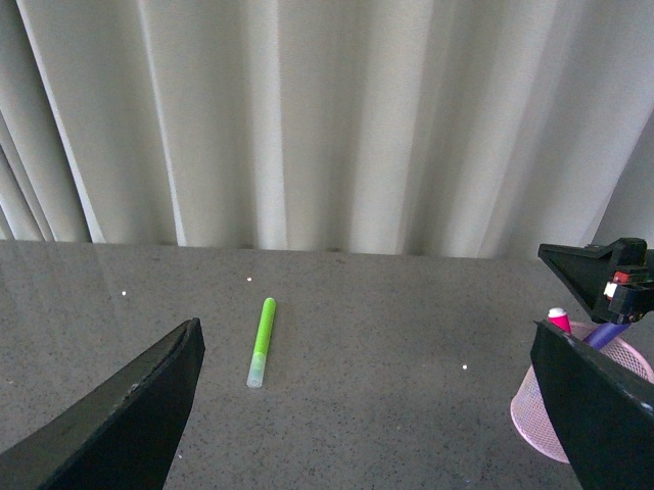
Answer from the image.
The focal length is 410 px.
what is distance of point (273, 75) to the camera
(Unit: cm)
50 centimeters
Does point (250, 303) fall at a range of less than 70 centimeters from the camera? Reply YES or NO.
YES
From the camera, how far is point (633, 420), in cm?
7 centimeters
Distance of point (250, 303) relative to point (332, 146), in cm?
25 centimeters
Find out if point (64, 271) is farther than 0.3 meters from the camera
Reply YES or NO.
YES
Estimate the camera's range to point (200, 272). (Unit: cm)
59 centimeters
